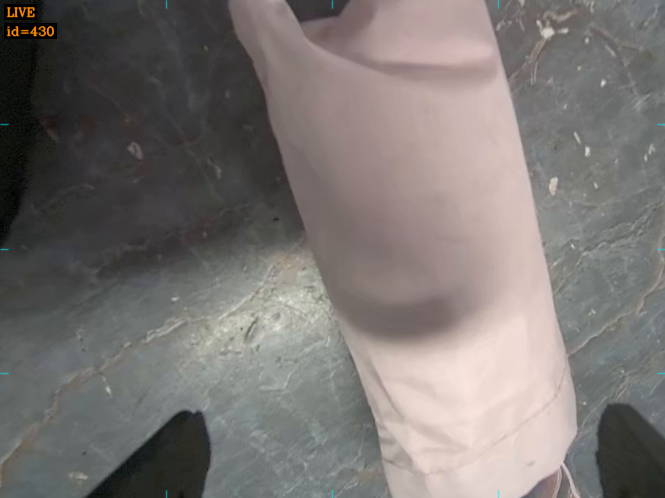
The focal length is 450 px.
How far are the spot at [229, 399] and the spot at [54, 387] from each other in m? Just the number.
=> 0.052
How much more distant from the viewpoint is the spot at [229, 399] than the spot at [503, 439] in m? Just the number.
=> 0.026
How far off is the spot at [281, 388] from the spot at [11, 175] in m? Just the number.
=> 0.102
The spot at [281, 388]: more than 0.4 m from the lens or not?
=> No.
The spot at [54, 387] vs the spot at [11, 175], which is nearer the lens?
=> spot at [11, 175]
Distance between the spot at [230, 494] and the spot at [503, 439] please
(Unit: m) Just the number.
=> 0.100
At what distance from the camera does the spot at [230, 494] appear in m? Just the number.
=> 0.183
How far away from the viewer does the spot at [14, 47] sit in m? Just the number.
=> 0.111
